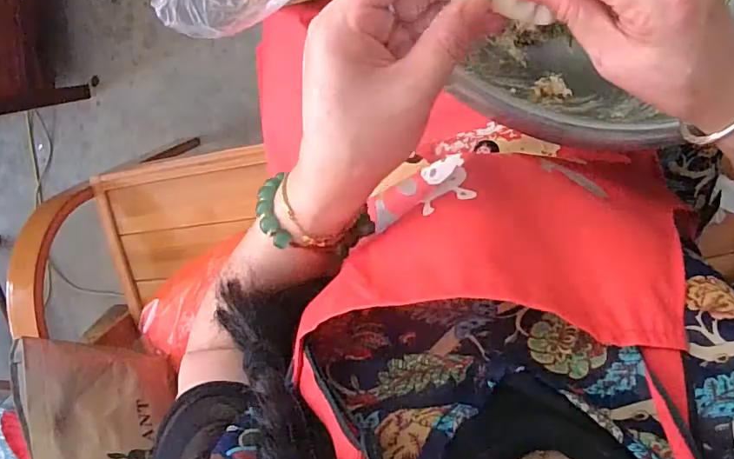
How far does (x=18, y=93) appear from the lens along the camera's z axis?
3.179 feet

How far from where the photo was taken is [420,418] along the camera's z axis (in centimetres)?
20.9

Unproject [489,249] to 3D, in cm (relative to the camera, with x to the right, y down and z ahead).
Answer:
(5.3, 0.9, 23.0)

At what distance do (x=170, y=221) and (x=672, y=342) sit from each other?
84.7cm

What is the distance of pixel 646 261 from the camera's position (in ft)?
0.791

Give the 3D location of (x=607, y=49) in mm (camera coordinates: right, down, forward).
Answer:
(103, -77, 205)

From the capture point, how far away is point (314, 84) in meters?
0.233

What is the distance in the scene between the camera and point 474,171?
297mm

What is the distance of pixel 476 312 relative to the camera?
0.252 m

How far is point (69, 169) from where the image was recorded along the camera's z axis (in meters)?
1.213

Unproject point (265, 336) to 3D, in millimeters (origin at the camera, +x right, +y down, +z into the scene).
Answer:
(-50, 53, 256)

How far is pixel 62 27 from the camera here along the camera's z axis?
106.3cm

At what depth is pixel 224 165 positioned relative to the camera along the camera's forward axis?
67.1cm
